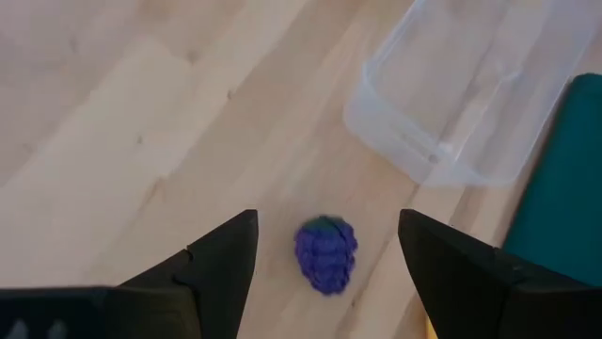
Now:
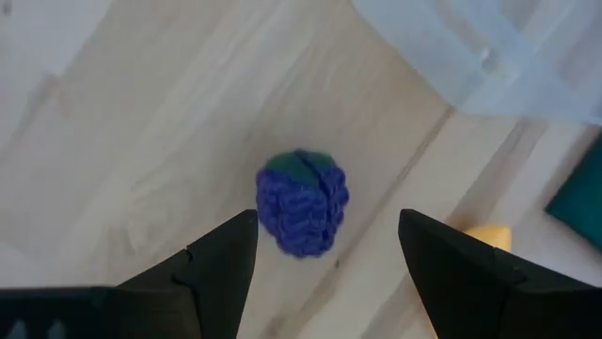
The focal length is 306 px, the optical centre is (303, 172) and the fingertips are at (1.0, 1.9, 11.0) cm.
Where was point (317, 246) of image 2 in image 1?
[339, 281]
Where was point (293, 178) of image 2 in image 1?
[321, 229]
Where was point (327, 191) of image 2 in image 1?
[344, 237]
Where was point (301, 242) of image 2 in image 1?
[327, 278]
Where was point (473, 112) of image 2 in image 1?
[432, 184]
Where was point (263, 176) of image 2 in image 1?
[300, 232]
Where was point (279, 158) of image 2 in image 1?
[309, 220]
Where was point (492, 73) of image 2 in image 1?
[436, 164]
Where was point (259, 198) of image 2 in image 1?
[297, 248]
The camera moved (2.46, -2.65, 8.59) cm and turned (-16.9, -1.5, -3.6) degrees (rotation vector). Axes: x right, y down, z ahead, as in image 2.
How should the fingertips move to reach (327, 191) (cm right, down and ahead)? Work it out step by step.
In image 1: (344, 237)
Lens distortion: small
Without the rotation = (344, 237) rotated by (16.9, 1.5, 3.6) degrees = (350, 149)
Disparity in y = 149 − 191 = -42 px
Pixels from centre = 149 − 172 = -23 px
Depth = (focal length × move down − pixels from centre × move ahead) / disparity = (306 × (-2.65) − (-23) × 8.59) / (-42) = (-810.9 − (-197.57)) / (-42) = -613.33 / (-42) = 14.6 cm
Right of the camera = (x − centre x) × depth / focal length = (327 − 303) × 14.6 / 306 = 1.1 cm
Down from the camera = (y − centre y) × depth / focal length = (191 − 172) × 14.6 / 306 = 0.9 cm
From the fingertips = (right, down, depth) − fingertips = (1.1, 0.9, 14.6) − (1.0, 1.9, 11.0) = (0.1, -1.0, 3.6) cm
Is that point where the fingertips would close? no
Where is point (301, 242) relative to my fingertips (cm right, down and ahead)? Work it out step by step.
In image 1: (327, 278)
Lens distortion: small
Without the rotation = (327, 278) rotated by (16.9, 1.5, 3.6) degrees = (330, 185)
Disparity in y = 185 − 242 = -57 px
Pixels from centre = 185 − 172 = 13 px
Depth = (focal length × move down − pixels from centre × move ahead) / disparity = (306 × (-2.65) − 13 × 8.59) / (-57) = (-810.9 − 111.67) / (-57) = -922.57 / (-57) = 16.2 cm
Right of the camera = (x − centre x) × depth / focal length = (301 − 303) × 16.2 / 306 = -0.1 cm
Down from the camera = (y − centre y) × depth / focal length = (242 − 172) × 16.2 / 306 = 3.7 cm
From the fingertips = (right, down, depth) − fingertips = (-0.1, 3.7, 16.2) − (1.0, 1.9, 11.0) = (-1.1, 1.8, 5.2) cm
Is that point where the fingertips would close? no
